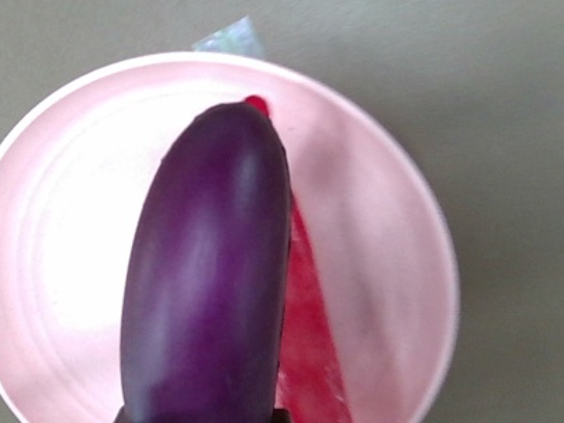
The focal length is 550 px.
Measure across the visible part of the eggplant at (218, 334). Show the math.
True size: about 3.8 cm
Edges: (120, 326), (279, 339)
Size in pixels = sqrt((279 - 120)^2 + (339 - 326)^2) = 160 px
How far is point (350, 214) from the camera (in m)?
0.22
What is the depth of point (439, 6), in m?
0.20
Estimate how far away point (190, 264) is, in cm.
11.7
